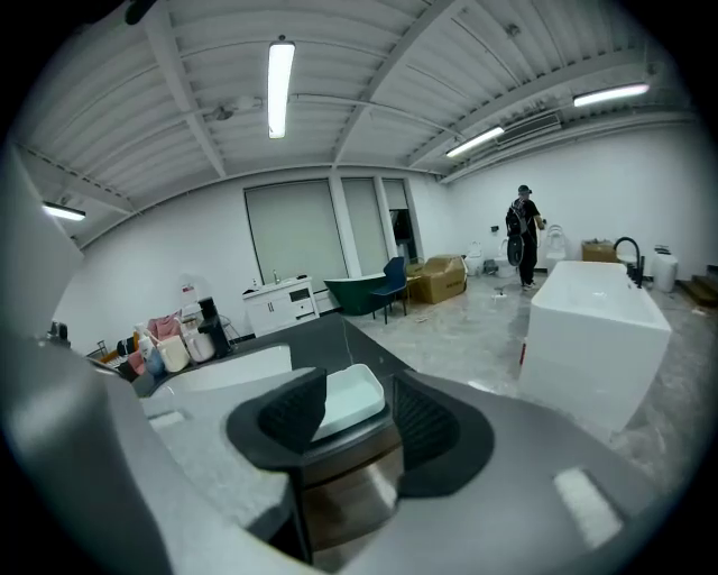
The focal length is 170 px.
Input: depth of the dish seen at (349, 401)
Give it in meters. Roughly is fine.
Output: 0.2 m
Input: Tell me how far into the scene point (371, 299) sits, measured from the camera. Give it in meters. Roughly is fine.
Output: 2.5 m
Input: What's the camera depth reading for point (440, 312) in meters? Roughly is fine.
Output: 2.1 m
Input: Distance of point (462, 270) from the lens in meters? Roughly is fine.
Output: 2.5 m
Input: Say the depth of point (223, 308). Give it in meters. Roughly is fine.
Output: 2.3 m
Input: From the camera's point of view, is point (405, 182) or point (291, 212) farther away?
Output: Point (405, 182)
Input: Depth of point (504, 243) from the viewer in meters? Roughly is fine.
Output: 3.0 m
